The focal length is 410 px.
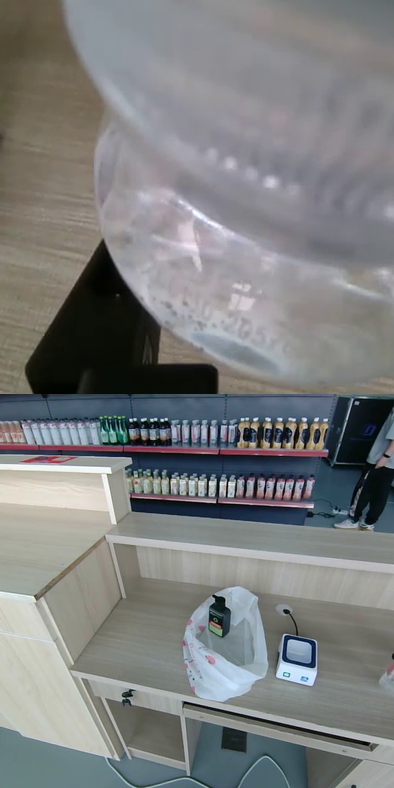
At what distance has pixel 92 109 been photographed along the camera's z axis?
283 mm

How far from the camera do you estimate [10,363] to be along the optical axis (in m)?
0.237

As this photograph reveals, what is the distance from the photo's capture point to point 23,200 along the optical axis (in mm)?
272

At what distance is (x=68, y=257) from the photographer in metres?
0.254

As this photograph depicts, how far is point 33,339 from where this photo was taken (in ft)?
0.786

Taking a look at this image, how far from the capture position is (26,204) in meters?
0.270
